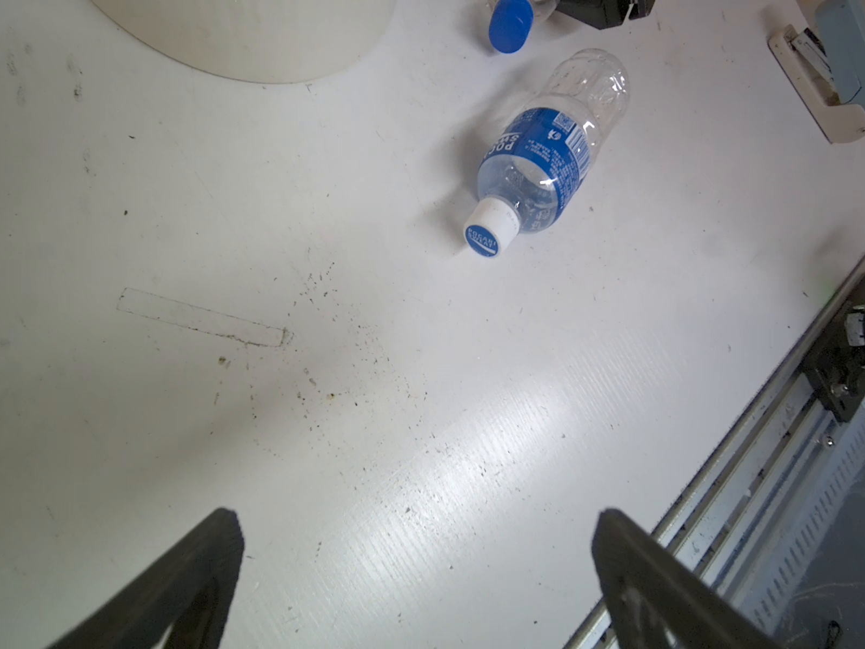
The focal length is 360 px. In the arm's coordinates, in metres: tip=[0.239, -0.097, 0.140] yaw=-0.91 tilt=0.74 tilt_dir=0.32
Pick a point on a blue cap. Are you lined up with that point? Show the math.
Blue cap: at (510, 25)
Where the gripper would land, going straight down: (350, 466)
Offset right in the picture ≈ 0.107 m
Offset up in the picture ≈ 0.299 m
Picture right, in the arm's axes = (cos(yaw), sin(yaw)) = (cos(-0.91), sin(-0.91)) = (0.614, -0.790)
Picture up, in the arm's axes = (-sin(yaw), cos(yaw)) = (0.790, 0.614)
Move = offset right · picture right + offset up · picture up = 0.107 · (0.614, -0.790) + 0.299 · (0.790, 0.614) = (0.302, 0.099) m
Goal = tip + move = (0.239, -0.097) + (0.302, 0.099) = (0.541, 0.002) m
Distance to move = √(0.302² + 0.099²) = 0.318 m
Lined up (within 0.02 m)? 0.318 ≥ 0.02, so no
